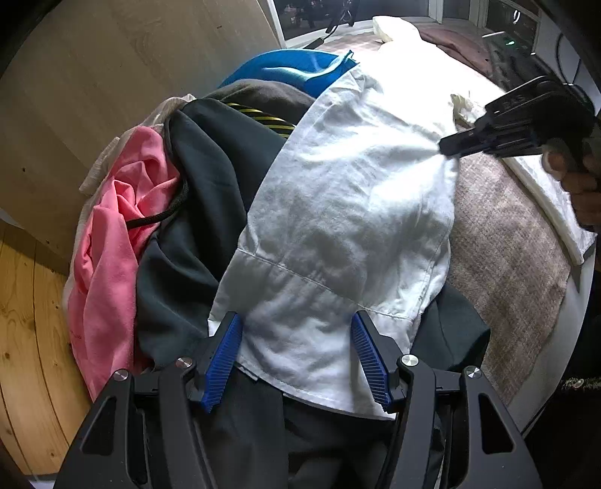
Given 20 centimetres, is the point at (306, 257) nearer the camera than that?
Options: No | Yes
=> Yes
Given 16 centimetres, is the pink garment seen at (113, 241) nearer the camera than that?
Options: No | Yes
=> Yes
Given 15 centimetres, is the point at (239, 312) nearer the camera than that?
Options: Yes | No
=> Yes
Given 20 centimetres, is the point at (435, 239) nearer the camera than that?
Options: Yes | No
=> Yes
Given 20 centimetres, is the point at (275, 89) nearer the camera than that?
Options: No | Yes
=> Yes
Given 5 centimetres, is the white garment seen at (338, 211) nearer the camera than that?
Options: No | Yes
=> No
